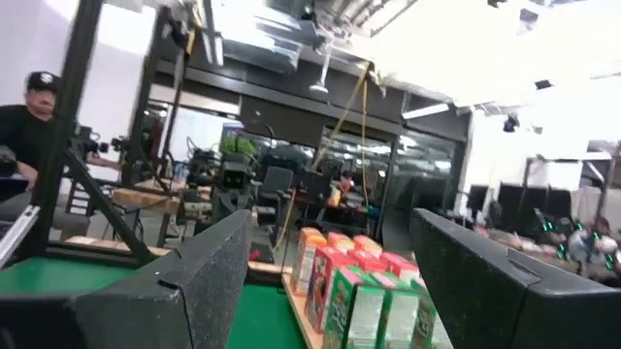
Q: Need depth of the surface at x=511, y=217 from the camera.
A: 3459 millimeters
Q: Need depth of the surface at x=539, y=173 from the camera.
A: 3477 millimeters
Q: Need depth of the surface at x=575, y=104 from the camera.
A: 3415 millimeters
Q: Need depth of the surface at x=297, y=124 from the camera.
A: 4299 millimeters
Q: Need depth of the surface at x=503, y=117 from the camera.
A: 4249 millimeters
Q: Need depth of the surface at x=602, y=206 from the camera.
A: 2791 millimeters
